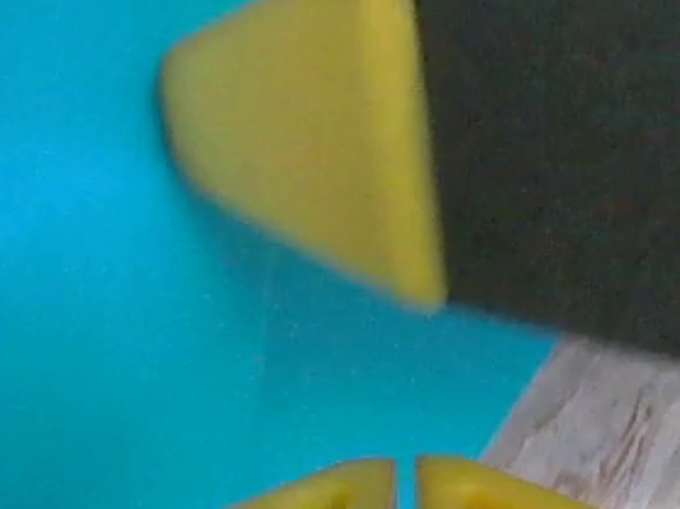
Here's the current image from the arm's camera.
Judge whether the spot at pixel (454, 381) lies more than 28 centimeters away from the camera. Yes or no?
No.
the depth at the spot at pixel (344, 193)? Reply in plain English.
The spot at pixel (344, 193) has a depth from the camera of 9.2 centimeters.
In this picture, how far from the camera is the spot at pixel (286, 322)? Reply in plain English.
From where the picture was taken, the spot at pixel (286, 322) is about 12.9 centimeters away.
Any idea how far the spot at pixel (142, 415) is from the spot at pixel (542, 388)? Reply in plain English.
The spot at pixel (542, 388) lies at a distance from the spot at pixel (142, 415) of about 7.7 centimeters.
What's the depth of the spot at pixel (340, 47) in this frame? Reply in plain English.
Seen from the camera, the spot at pixel (340, 47) lies at a depth of 8.6 centimeters.
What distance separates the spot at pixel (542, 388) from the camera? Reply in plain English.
The spot at pixel (542, 388) appears at a camera distance of 16.8 centimeters.
